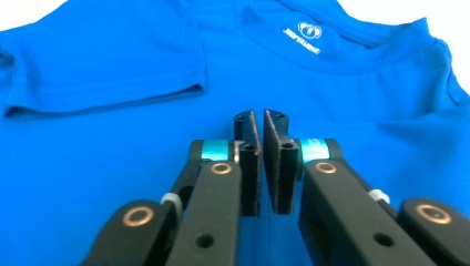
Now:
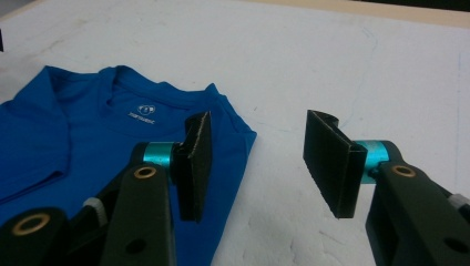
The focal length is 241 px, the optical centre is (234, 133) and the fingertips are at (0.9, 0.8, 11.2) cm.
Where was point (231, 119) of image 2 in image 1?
[449, 77]
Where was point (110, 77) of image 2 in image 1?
out of view
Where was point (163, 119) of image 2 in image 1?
[332, 50]
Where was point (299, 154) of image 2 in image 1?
out of view
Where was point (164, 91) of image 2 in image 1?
[332, 11]
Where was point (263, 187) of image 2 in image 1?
out of view
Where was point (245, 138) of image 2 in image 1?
[464, 110]
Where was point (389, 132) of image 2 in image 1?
out of view
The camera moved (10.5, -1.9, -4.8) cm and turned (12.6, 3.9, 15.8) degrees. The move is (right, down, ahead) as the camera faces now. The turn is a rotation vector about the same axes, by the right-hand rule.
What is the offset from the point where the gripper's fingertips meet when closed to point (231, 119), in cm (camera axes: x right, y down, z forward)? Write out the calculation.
In image 1: (449, 77)
Lens distortion: small
Without the rotation = (449, 77) rotated by (-12.6, -3.9, -15.8) degrees = (398, 83)
Disparity in x = 398 - 231 = 167 px
Pixels from centre = 398 - 234 = 164 px
Depth = (focal length · move right - pixels from centre · move ahead) / disparity = (241 · 10.5 - 164 · (-4.8)) / 167 = (2530.5 - (-787.2)) / 167 = 3317.7 / 167 = 19.9 cm
Right of the camera = (x - centre x) · depth / focal length = (231 - 234) · 19.9 / 241 = -0.2 cm
Down from the camera = (y - centre y) · depth / focal length = (119 - 133) · 19.9 / 241 = -1.2 cm
From the fingertips = (right, down, depth) - fingertips = (-0.2, -1.2, 19.9) - (0.9, 0.8, 11.2) = (-1.1, -2.0, 8.7) cm
Between the fingers? no
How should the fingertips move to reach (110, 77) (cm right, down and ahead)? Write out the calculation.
In image 1: out of view, so can't triangulate
Estimated depth ≈ 25.4 cm
Right of the camera = (x - centre x) · depth / focal length = (110 - 234) · 25.4 / 241 = -13.1 cm
Down from the camera = (y - centre y) · depth / focal length = (77 - 133) · 25.4 / 241 = -5.9 cm
From the fingertips = (right, down, depth) - fingertips = (-13.1, -5.9, 25.4) - (0.9, 0.8, 11.2) = (-14.0, -6.7, 14.2) cm
Between the fingers? no
